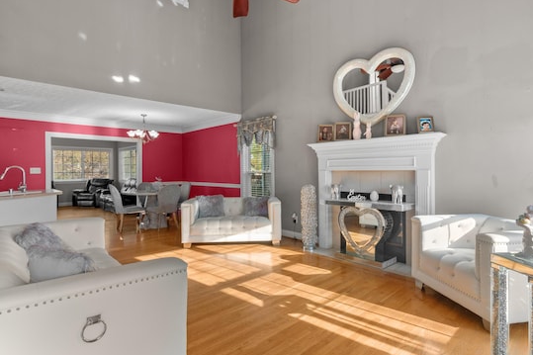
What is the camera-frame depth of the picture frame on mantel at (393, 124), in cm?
385.5
